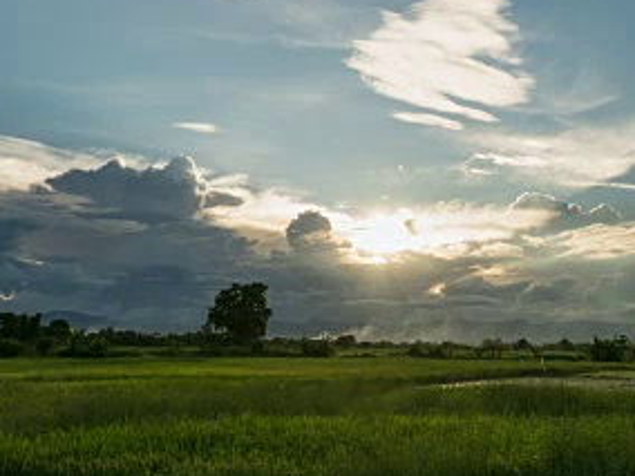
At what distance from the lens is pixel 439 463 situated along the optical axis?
10.9 meters

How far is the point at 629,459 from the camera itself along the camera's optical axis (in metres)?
11.1

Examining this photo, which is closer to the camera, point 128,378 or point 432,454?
point 432,454

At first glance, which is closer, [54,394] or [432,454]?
[432,454]

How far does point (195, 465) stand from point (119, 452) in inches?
72.7

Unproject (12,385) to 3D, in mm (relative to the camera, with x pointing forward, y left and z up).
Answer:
(26411, 8590, -4159)

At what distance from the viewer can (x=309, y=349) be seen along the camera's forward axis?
7147 cm

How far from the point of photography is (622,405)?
66.9 ft

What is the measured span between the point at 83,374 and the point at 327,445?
23763mm

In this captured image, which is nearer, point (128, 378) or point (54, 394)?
point (54, 394)

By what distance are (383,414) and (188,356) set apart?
47.0 m

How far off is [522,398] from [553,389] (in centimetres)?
125

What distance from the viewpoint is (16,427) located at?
15.8m

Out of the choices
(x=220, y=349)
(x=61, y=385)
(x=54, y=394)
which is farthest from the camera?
(x=220, y=349)

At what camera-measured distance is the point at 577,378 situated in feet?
116

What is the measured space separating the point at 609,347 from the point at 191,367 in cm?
2961

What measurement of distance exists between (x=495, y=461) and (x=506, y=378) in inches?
1019

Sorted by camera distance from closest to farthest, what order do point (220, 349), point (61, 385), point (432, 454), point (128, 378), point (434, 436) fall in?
point (432, 454), point (434, 436), point (61, 385), point (128, 378), point (220, 349)

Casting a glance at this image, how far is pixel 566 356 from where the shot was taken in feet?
217

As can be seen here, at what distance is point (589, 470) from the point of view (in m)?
10.8

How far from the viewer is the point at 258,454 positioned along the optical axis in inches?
503

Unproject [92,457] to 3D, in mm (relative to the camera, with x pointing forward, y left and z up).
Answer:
(12876, 3082, -3022)

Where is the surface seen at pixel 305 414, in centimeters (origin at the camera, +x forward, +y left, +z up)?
(1857, 22, -358)
